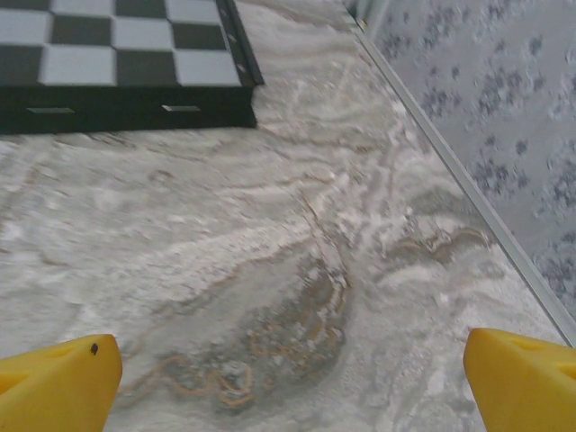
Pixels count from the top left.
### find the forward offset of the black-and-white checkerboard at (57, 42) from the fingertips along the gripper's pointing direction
The forward distance from the fingertips along the approach axis to the black-and-white checkerboard is 0.189 meters.

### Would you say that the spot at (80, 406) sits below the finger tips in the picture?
Yes.

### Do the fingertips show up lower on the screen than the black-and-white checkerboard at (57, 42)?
Yes.

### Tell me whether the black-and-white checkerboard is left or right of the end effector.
Aligning the TCP with the black-and-white checkerboard requires a shift to the left.

